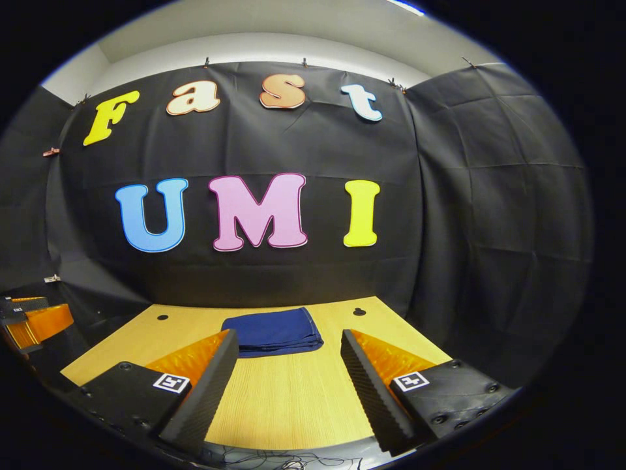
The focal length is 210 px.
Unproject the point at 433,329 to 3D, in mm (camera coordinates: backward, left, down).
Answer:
(-876, -673, 556)

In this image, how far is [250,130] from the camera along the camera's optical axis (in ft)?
2.24

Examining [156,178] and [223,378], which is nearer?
[223,378]

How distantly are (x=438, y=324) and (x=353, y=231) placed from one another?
0.74m

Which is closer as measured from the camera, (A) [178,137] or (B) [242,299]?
(A) [178,137]

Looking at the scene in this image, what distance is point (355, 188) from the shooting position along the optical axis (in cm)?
83.8

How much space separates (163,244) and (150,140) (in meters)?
0.49

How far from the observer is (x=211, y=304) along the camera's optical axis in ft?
2.57

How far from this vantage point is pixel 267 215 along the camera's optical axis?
0.75 metres

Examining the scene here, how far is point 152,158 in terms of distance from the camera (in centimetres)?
57.7

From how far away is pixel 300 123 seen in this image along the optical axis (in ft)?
2.44

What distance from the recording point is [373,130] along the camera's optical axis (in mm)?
842

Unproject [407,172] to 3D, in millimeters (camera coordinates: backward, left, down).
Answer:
(-920, -481, -347)

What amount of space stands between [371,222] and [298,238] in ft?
1.07

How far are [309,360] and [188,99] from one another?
1.18m

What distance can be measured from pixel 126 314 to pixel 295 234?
39.59 inches

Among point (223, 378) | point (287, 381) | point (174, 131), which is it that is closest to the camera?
point (223, 378)

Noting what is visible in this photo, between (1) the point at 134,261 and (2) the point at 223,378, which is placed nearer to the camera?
(2) the point at 223,378

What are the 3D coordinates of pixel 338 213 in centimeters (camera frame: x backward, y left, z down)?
(-83.3, -10.3, -9.6)

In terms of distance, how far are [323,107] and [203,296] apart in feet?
3.53

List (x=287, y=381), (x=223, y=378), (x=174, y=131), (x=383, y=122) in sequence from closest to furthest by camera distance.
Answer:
(x=223, y=378) < (x=287, y=381) < (x=174, y=131) < (x=383, y=122)

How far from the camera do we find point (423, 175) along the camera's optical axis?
0.94m

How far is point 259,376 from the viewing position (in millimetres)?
423
